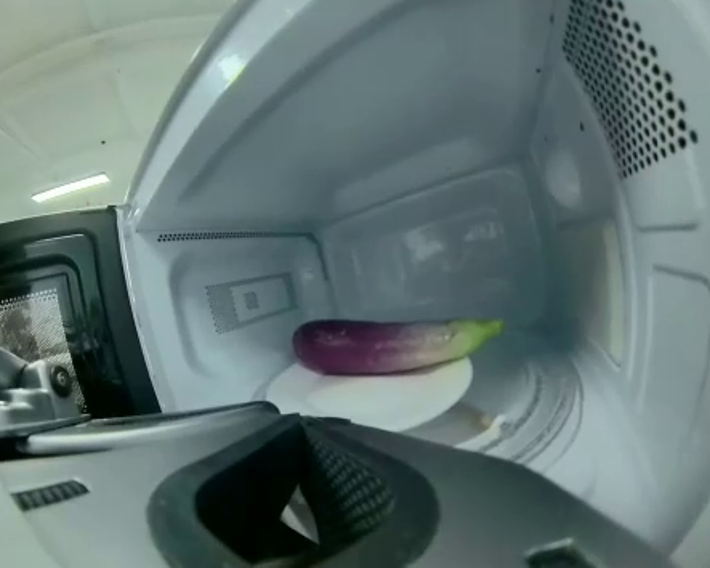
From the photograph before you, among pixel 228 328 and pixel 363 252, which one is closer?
pixel 228 328

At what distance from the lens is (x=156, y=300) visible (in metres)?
0.154

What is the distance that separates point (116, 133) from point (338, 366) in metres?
4.017

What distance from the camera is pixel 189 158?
0.095m

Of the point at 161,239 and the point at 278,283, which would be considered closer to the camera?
the point at 161,239

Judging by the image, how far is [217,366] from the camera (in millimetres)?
201

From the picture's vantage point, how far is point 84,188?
7.011ft

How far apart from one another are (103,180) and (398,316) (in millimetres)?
3926

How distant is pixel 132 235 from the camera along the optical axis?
14.3 cm

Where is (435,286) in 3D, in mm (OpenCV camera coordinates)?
(98, 3, 298)

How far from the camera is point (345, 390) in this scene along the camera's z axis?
0.521 feet

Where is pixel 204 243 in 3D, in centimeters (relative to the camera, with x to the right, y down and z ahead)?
(-14.2, -4.1, 20.1)

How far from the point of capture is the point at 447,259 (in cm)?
28.3

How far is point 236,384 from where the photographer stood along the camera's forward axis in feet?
0.682

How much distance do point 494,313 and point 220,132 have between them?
296 mm

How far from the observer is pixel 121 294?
137mm

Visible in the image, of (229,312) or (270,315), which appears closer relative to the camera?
(229,312)

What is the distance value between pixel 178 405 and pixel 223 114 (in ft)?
0.689

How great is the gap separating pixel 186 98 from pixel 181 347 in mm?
183

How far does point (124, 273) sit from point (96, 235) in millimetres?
41

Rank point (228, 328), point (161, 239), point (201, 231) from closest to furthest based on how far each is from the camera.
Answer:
1. point (161, 239)
2. point (201, 231)
3. point (228, 328)

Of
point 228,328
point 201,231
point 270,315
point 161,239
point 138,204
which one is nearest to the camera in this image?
point 138,204

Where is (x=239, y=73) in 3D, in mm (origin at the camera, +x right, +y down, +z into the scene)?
(-35, -74, 62)
